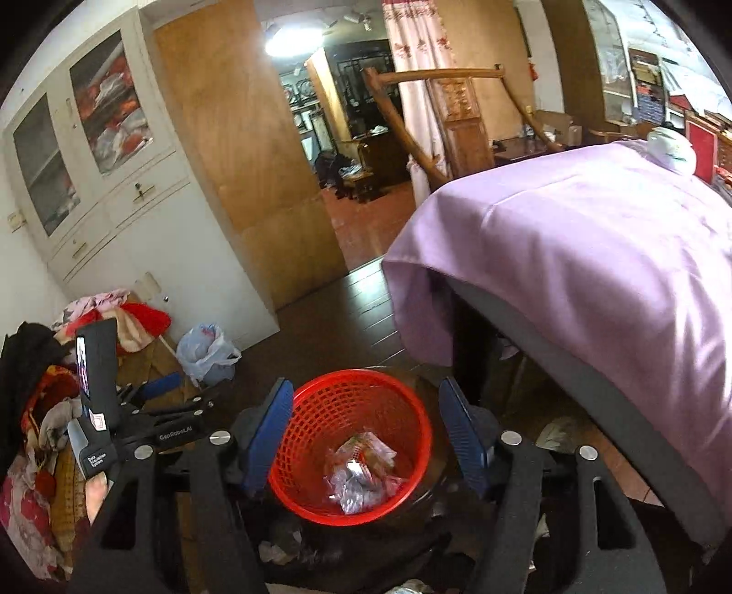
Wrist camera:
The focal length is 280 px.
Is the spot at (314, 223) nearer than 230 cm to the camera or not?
yes
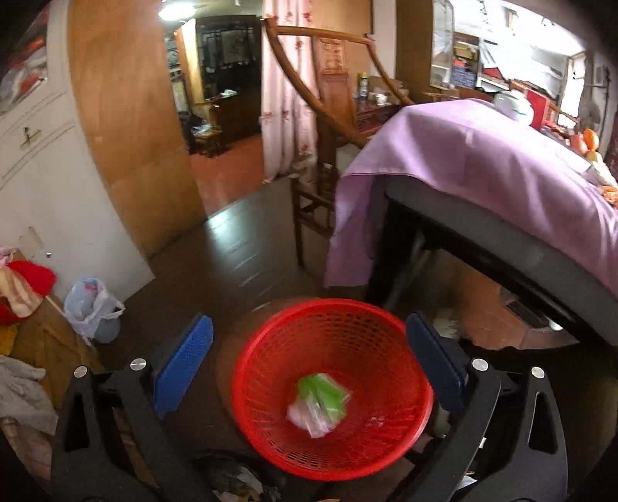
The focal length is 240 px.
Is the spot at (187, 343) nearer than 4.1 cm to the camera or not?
no
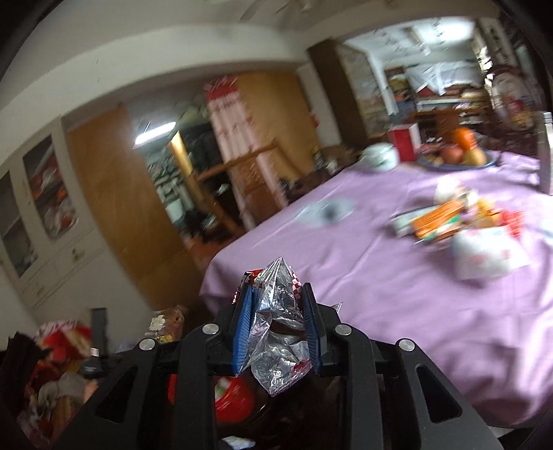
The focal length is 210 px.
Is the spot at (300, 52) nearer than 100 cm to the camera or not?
no
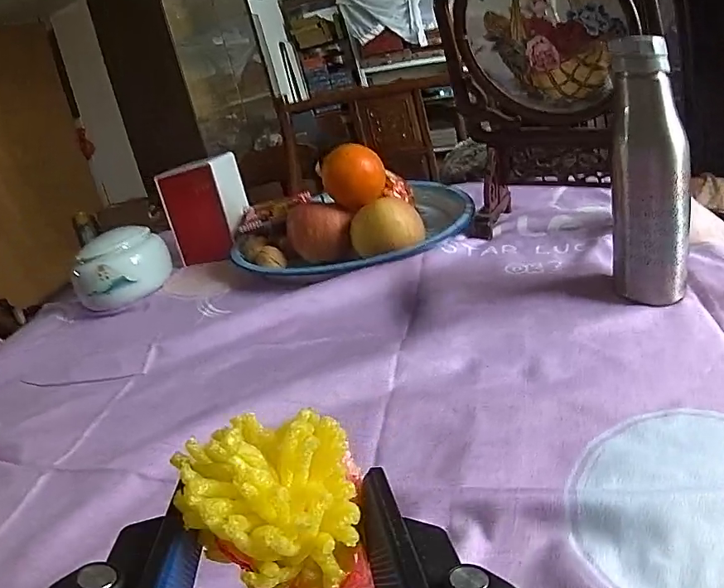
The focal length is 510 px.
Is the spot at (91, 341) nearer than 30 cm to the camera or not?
no
